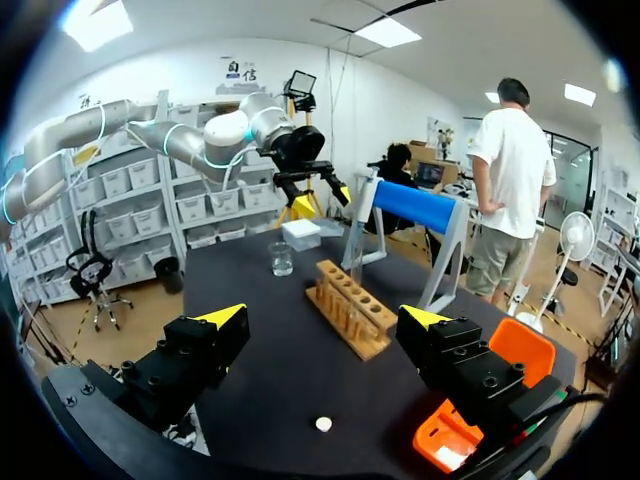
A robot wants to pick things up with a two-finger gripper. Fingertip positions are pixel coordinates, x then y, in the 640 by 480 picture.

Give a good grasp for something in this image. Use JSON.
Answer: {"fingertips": [[347, 260], [369, 252]]}

